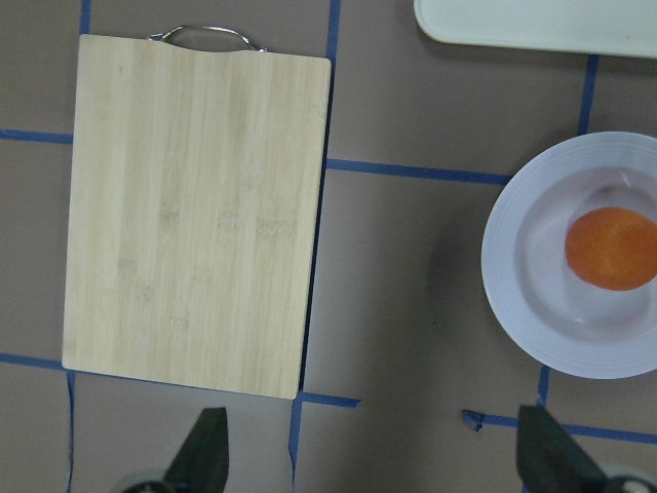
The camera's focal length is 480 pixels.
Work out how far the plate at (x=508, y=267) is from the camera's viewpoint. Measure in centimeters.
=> 43.4 centimeters.
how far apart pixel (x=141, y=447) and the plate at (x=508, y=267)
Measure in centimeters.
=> 41.6 centimeters.
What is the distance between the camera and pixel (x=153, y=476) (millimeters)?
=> 503 millimeters.
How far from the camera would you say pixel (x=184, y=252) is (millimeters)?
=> 467 millimeters.
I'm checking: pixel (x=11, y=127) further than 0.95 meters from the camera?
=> No.
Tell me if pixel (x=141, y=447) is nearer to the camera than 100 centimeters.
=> Yes.
